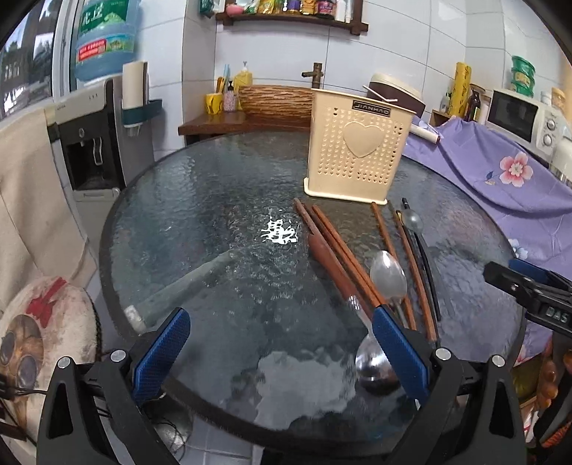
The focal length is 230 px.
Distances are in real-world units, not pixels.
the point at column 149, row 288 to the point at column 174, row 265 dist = 0.036 metres
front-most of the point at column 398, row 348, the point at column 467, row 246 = the point at column 398, row 348
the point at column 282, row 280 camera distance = 0.205 metres
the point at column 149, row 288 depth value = 0.180 metres
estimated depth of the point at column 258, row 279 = 0.203 metres
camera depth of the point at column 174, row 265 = 0.207 metres
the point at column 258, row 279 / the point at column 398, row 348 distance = 0.146 metres
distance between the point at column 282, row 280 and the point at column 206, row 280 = 0.070 metres
